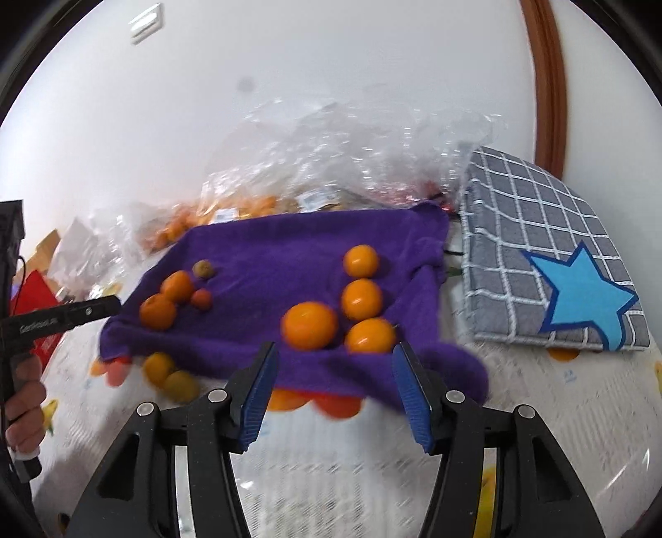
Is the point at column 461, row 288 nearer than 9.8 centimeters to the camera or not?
no
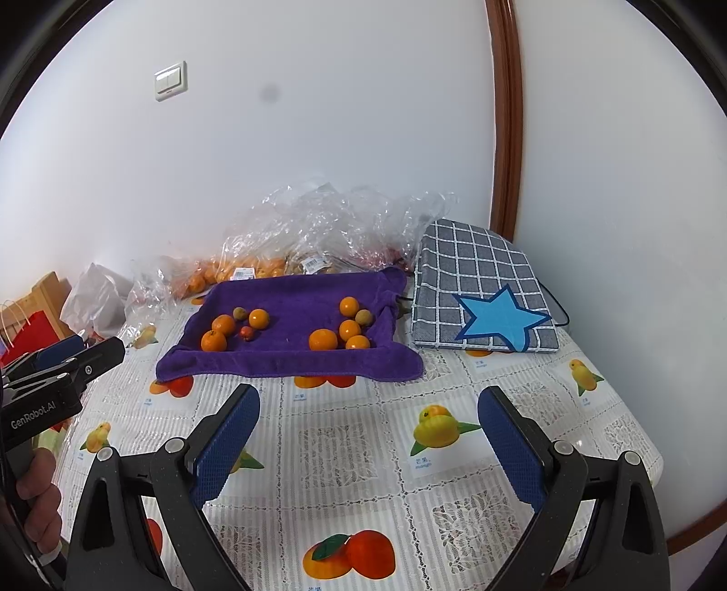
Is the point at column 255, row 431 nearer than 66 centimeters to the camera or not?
yes
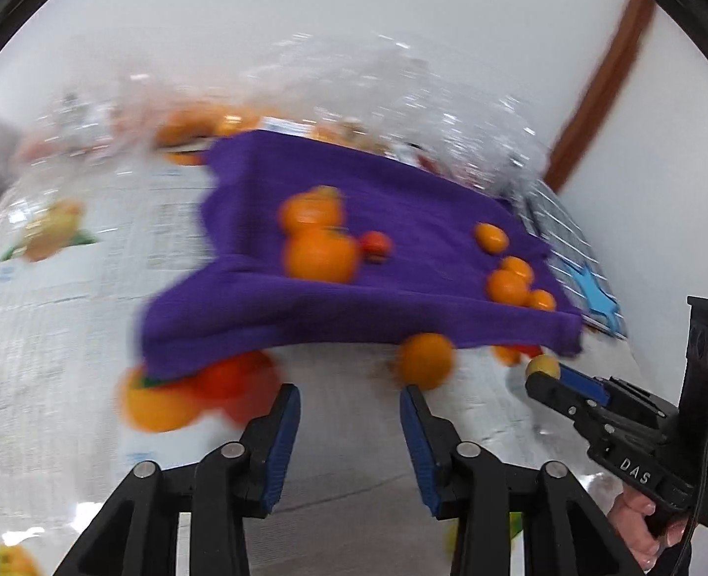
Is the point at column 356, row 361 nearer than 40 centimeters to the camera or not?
yes
